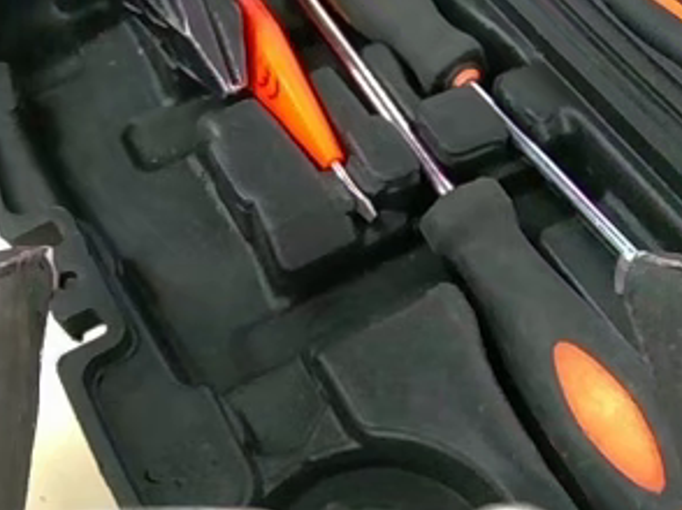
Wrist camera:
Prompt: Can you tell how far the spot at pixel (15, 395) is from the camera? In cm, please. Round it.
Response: 9 centimeters

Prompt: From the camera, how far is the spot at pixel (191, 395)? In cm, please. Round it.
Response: 19 centimeters

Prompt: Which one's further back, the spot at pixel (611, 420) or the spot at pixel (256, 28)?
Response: the spot at pixel (256, 28)

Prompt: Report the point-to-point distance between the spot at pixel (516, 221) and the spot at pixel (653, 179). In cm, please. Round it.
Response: 3 centimeters

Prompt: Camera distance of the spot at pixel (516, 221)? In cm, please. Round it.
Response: 20 centimeters

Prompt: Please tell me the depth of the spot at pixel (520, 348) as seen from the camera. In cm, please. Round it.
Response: 19 centimeters

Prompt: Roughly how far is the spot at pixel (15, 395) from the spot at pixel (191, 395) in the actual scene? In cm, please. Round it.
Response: 11 centimeters

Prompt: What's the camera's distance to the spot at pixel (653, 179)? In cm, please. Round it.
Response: 21 centimeters

